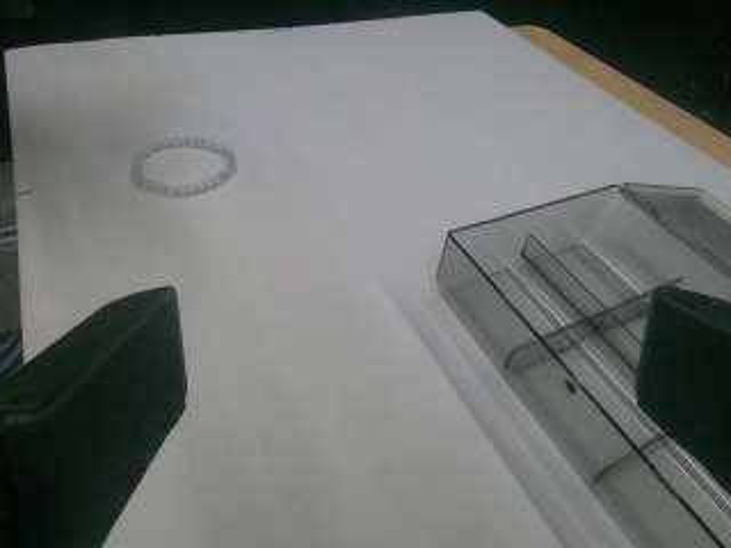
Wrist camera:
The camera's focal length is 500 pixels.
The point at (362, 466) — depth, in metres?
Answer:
About 0.205 m.
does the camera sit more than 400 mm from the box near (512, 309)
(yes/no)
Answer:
no
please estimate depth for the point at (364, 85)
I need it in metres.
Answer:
0.445 m or so.
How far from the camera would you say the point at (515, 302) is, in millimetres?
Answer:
About 278 mm.
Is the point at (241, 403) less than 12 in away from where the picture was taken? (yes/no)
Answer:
yes
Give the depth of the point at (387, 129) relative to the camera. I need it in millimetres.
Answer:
Around 398 mm.
